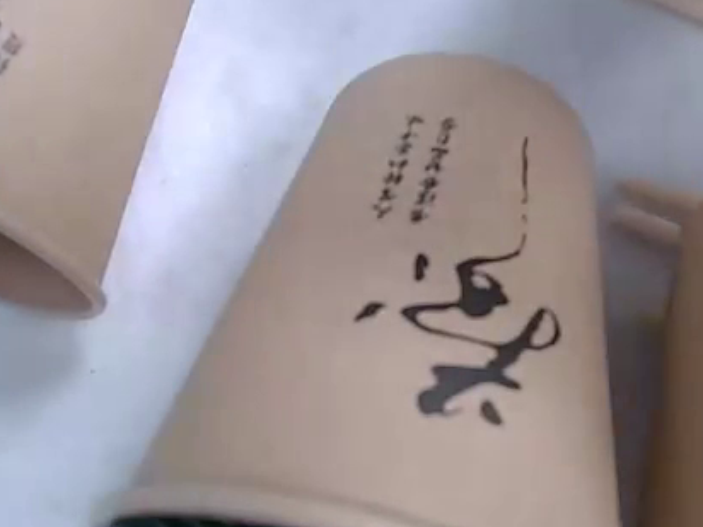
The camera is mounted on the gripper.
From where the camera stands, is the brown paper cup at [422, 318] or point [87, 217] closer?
The brown paper cup at [422, 318]
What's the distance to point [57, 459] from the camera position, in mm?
167 millimeters
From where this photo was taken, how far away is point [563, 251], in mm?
119 millimeters
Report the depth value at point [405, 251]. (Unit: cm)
10.8 centimeters
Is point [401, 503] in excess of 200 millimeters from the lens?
Nope
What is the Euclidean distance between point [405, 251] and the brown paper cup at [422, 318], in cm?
1.3 centimeters
